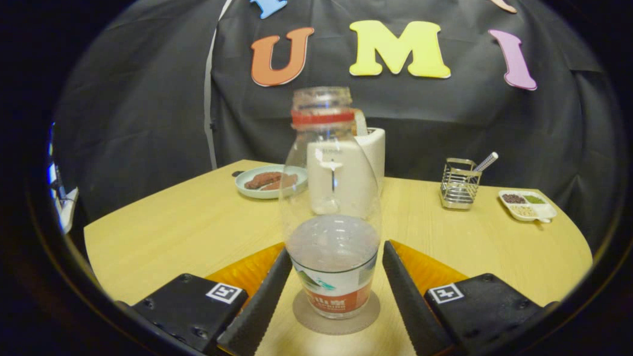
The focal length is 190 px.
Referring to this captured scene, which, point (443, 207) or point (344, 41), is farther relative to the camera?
point (344, 41)

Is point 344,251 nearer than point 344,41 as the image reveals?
Yes

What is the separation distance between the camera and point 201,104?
2.615 feet

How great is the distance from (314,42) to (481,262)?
34.66 inches

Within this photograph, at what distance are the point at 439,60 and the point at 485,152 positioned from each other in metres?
0.392

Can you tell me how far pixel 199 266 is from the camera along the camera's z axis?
226mm

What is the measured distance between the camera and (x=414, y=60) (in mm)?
464

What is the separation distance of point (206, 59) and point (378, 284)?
1217 millimetres

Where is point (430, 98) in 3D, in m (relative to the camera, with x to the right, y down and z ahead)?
(0.357, -0.287, 0.489)

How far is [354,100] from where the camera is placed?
600 millimetres

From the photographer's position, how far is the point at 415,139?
55.6 centimetres

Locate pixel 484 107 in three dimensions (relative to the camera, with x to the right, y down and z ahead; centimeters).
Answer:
(52.9, -25.0, 40.0)

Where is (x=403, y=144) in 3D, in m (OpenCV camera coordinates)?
(0.282, -0.123, 0.581)

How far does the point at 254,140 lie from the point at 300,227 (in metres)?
0.779

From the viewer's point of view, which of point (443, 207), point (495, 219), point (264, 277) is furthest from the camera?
point (443, 207)

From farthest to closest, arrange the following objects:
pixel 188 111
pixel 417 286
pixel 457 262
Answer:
pixel 188 111
pixel 457 262
pixel 417 286

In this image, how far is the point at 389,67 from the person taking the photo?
512 mm

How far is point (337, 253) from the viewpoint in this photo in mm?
103

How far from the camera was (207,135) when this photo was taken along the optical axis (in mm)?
876

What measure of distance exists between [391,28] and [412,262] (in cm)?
78.0

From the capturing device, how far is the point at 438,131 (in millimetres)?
512

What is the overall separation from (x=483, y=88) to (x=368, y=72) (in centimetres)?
40.5
